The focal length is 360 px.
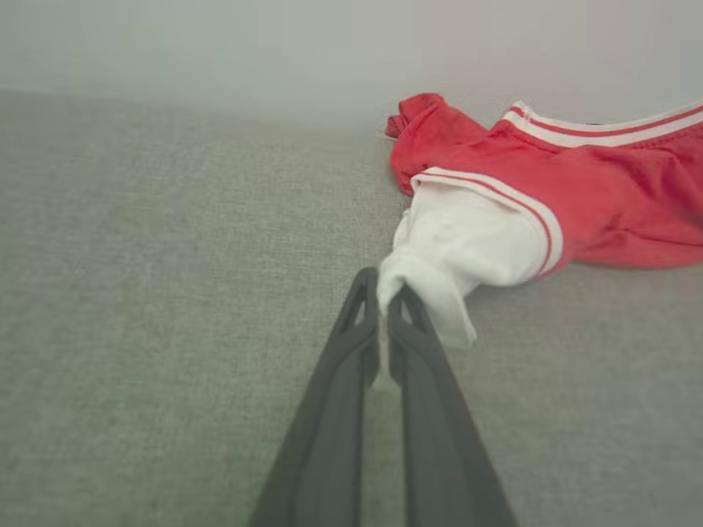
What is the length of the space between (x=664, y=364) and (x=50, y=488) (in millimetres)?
252

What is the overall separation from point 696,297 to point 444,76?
28.1 centimetres

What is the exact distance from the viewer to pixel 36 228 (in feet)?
0.580

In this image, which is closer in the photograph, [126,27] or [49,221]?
[49,221]

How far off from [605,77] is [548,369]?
33.0 centimetres

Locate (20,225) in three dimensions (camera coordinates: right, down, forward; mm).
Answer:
(-152, -17, 177)

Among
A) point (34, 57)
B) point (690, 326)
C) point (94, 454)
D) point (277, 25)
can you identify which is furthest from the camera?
point (34, 57)

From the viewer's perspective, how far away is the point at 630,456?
13.3 cm

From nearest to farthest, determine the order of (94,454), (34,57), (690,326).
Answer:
(94,454), (690,326), (34,57)

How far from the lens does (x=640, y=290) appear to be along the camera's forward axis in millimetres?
193

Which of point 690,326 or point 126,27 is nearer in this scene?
point 690,326

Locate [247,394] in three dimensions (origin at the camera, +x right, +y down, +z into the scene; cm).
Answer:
(-3.7, 4.8, 13.7)

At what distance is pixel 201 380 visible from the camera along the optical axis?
13.8cm

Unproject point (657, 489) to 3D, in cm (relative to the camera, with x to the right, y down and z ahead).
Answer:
(12.0, 9.0, 12.6)

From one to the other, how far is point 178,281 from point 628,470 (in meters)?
0.202

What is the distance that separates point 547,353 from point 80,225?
22.7 cm

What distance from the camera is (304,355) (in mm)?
148

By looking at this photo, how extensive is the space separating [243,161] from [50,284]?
11.7 cm

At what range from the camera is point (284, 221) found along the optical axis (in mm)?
198

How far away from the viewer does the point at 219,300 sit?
161 millimetres

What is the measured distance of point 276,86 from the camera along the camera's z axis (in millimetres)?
367

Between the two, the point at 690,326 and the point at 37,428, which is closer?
the point at 37,428

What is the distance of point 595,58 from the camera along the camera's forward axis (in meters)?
0.308
